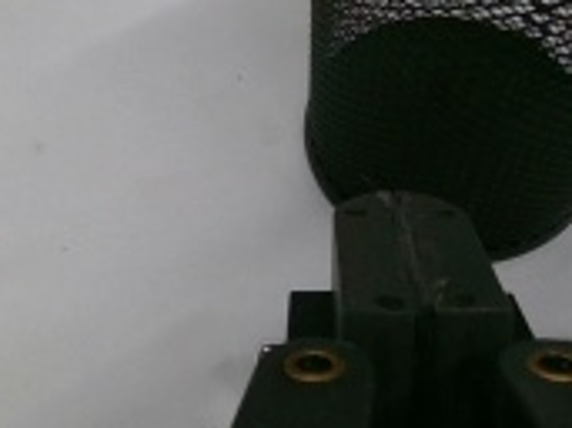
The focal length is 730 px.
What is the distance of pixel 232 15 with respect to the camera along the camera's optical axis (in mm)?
235

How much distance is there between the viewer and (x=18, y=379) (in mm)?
176

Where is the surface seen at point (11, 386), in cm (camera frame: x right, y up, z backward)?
(-6.4, -4.1, -17.5)

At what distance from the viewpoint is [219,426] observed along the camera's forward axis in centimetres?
16.8

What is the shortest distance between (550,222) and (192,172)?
97 mm

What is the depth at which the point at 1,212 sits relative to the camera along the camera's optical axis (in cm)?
19.9

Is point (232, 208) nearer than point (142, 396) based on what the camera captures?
No

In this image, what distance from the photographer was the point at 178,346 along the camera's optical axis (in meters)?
0.179

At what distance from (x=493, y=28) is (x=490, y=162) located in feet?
0.132

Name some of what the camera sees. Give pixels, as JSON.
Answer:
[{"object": "mesh cup", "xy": [523, 55]}]

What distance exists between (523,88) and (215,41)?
0.121 m

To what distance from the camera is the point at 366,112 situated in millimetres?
158

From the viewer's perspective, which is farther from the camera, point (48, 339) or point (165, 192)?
point (165, 192)

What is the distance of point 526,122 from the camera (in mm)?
140

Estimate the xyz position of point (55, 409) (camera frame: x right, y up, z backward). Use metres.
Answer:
(-0.054, -0.046, -0.172)

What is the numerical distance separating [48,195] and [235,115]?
56 mm

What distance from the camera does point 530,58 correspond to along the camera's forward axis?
0.123 m

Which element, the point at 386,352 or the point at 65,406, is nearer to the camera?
the point at 386,352
